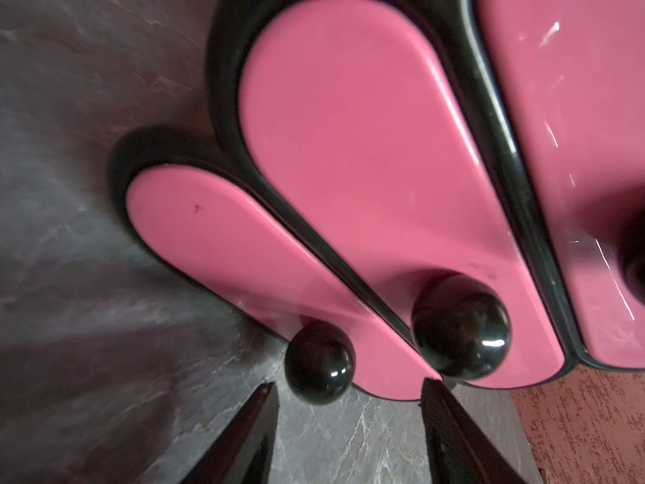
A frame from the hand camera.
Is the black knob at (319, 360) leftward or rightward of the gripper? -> Left
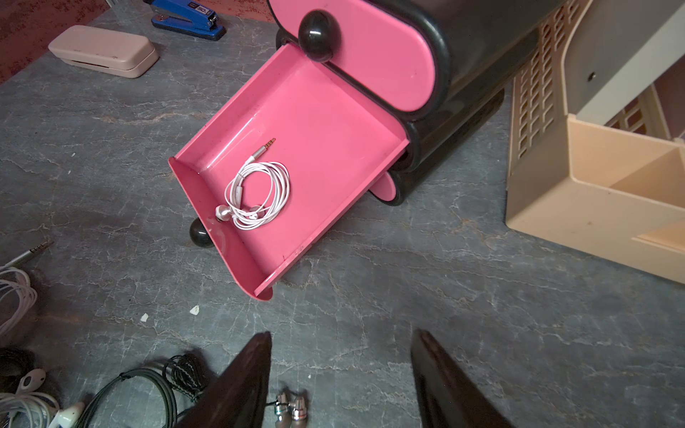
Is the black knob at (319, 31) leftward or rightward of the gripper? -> Left
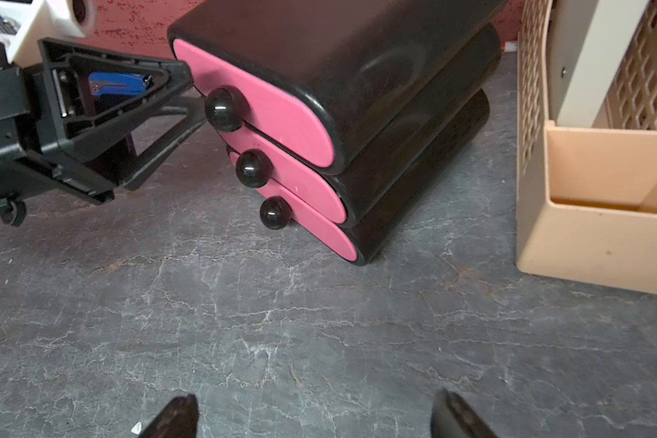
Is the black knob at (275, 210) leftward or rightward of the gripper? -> Left
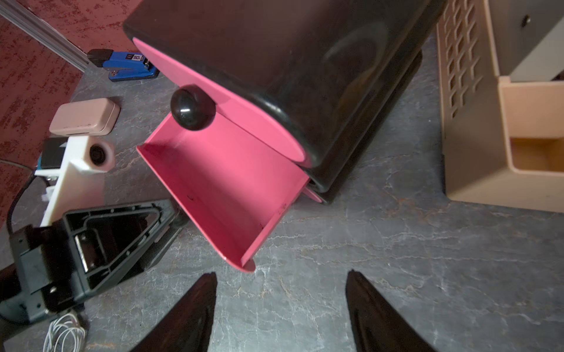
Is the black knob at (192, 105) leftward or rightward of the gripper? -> Left
